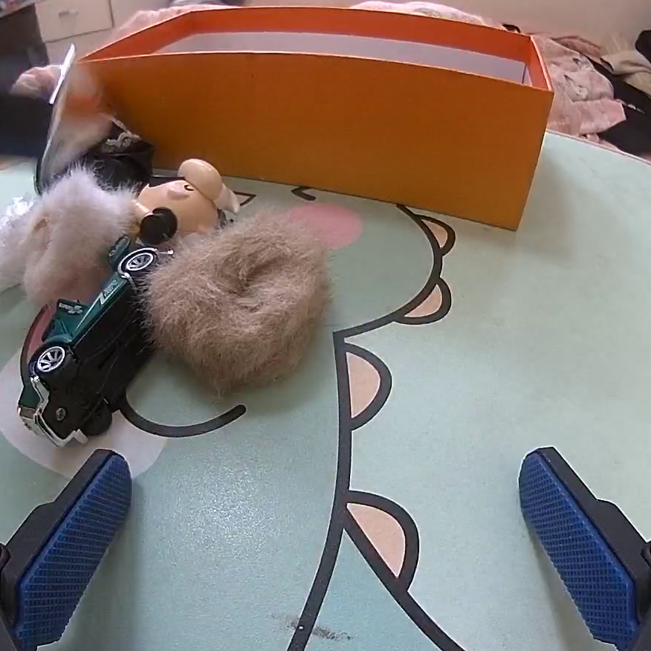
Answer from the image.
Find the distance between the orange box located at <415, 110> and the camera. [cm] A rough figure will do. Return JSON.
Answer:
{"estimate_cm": 17}
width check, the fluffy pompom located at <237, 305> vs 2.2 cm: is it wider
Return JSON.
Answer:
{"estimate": true}
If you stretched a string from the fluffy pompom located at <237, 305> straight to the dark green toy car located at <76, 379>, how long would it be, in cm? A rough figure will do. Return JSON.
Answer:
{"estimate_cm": 5}
